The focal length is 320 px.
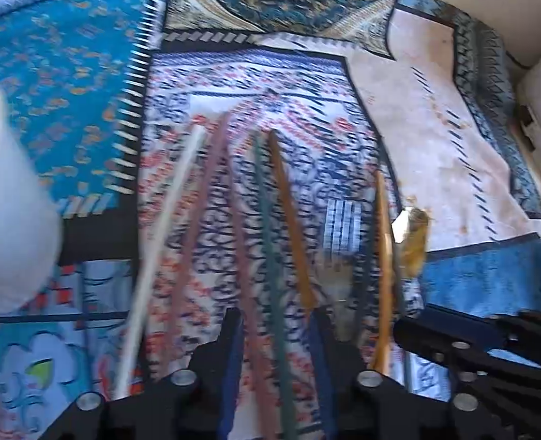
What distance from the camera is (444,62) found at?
0.31 m

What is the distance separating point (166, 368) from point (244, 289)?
0.06m

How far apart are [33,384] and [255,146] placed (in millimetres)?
196

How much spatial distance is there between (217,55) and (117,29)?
0.10 m

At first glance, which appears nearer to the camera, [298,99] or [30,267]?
[30,267]

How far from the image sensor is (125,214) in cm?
16.5

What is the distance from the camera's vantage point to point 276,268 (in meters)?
0.17

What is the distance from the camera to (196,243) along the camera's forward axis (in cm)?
16.8

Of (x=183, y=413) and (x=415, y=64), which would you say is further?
(x=415, y=64)

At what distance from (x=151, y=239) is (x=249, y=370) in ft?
0.28

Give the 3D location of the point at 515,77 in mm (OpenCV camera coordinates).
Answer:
(363, -221, 335)

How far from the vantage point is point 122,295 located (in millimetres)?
147

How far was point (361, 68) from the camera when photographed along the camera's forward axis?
267mm

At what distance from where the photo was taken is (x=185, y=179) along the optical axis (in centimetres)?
18.1

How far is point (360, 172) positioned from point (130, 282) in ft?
0.53

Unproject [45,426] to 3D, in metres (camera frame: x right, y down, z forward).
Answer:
(-0.118, 0.103, 0.106)

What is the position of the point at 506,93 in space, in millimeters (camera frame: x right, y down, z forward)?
(288, -161, 289)

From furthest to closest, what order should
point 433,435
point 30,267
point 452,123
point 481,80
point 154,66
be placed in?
point 481,80 > point 452,123 > point 154,66 > point 30,267 > point 433,435

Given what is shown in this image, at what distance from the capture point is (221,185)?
18.6cm

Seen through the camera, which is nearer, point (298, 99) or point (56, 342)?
point (56, 342)

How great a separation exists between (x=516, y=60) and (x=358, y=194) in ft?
1.32

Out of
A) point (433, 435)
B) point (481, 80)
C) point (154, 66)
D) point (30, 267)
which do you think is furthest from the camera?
point (481, 80)

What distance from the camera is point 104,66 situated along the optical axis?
206 millimetres
